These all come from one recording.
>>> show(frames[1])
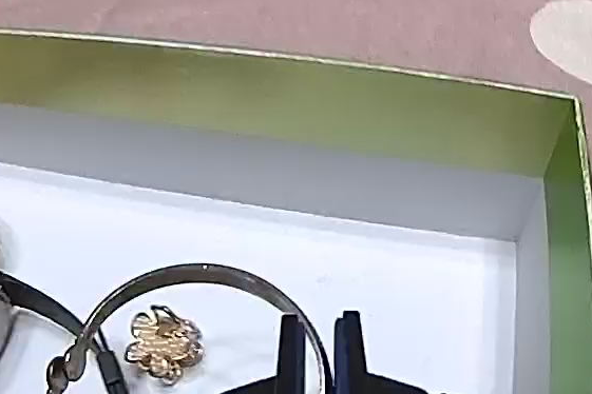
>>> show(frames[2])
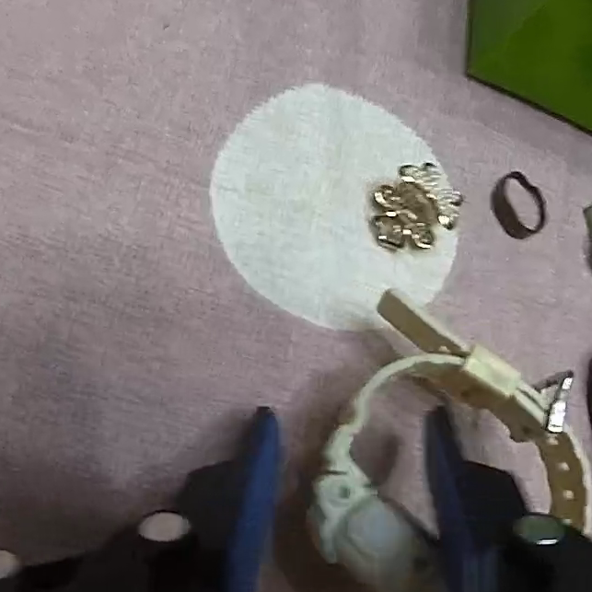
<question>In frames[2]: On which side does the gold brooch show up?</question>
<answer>right</answer>
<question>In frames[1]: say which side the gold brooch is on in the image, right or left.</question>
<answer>left</answer>
